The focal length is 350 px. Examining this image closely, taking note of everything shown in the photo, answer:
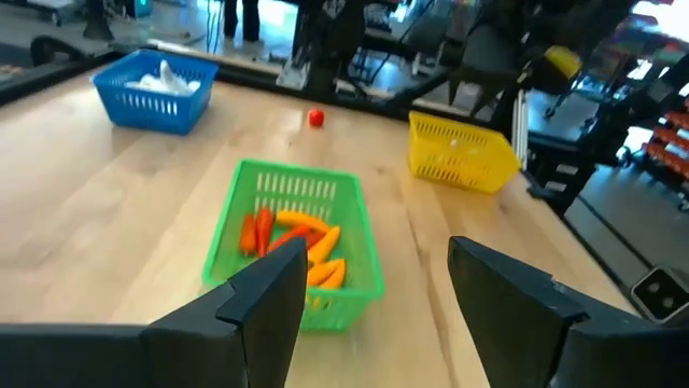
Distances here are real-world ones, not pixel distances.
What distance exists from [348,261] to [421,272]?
0.085 m

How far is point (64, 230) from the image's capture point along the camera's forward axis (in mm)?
278

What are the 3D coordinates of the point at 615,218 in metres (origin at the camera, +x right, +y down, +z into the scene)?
(1.858, 0.143, 2.395)

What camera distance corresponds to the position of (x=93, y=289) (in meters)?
0.241

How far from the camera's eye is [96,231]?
0.285 meters

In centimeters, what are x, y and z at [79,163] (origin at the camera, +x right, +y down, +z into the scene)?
(-27.4, -3.5, 35.2)

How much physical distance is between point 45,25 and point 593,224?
473.7 centimetres

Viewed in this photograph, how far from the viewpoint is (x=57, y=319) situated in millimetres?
219

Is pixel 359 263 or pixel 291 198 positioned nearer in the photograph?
pixel 359 263

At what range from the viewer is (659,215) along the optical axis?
258.4 cm

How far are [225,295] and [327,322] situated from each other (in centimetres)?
18.8

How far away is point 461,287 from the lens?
0.328ft

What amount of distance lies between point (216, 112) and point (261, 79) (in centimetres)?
15.8

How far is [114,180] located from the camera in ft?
1.124

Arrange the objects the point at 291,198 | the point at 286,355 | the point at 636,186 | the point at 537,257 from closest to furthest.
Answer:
the point at 286,355
the point at 291,198
the point at 537,257
the point at 636,186

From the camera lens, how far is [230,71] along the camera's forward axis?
643mm

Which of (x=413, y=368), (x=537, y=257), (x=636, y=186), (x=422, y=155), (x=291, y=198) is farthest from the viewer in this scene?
(x=636, y=186)

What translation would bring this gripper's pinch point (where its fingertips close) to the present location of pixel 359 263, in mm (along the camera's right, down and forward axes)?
(-1, 30, 153)

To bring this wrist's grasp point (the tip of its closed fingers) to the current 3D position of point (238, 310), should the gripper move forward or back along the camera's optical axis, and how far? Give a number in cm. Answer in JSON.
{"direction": "back", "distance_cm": 4.6}

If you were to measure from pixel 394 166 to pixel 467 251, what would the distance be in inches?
16.45

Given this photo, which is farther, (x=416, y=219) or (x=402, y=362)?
(x=416, y=219)

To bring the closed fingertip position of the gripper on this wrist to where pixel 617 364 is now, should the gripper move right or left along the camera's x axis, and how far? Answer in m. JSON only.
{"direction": "right", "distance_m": 0.027}

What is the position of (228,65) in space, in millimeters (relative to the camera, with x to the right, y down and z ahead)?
(-233, -260, 683)

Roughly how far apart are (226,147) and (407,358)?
1.088 ft

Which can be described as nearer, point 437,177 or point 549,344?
point 549,344

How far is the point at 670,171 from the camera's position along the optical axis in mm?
2926

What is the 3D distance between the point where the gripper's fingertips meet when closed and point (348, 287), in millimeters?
172
